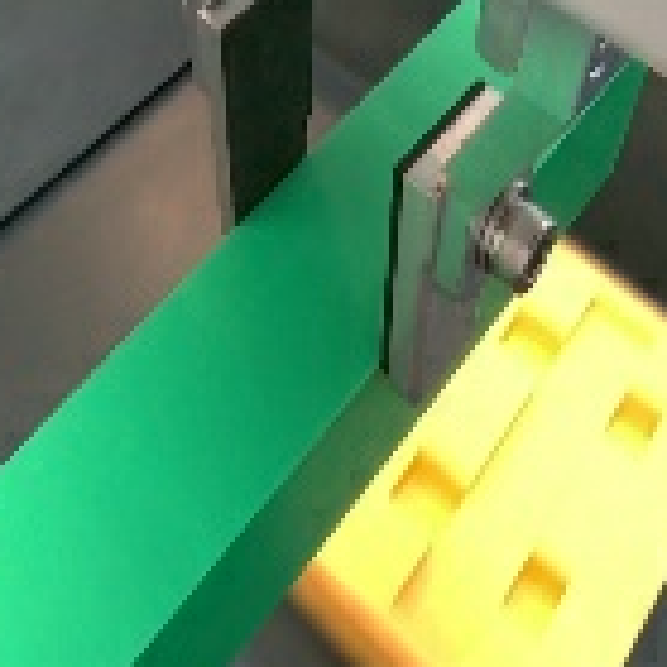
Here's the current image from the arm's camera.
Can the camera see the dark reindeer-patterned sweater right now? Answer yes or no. No
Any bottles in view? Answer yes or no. No
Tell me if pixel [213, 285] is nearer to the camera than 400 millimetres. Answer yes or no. Yes
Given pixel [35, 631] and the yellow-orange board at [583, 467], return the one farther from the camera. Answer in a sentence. Of pixel [35, 631] and the yellow-orange board at [583, 467], the camera is farther from the yellow-orange board at [583, 467].
